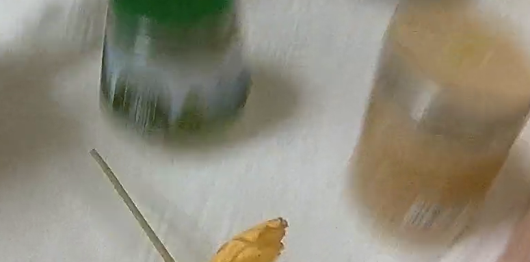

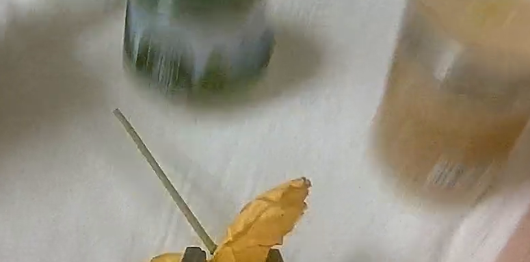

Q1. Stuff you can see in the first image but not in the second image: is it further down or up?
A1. up

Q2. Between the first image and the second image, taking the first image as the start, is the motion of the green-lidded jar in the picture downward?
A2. no

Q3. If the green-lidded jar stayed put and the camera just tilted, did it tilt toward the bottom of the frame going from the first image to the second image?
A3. yes

